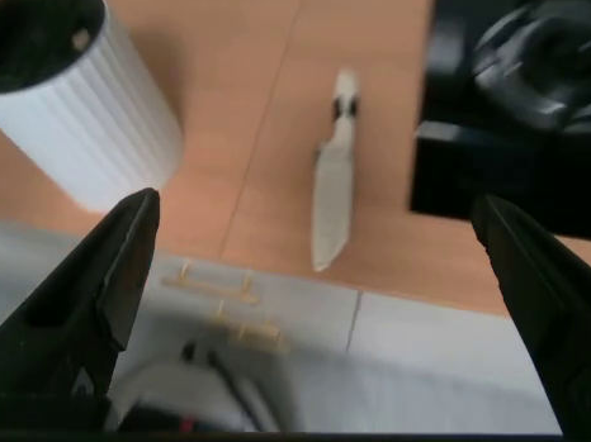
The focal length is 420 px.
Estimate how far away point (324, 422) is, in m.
1.072
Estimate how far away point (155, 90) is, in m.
0.429
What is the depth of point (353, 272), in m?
0.422
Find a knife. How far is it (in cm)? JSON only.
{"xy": [334, 164], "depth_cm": 46.3}
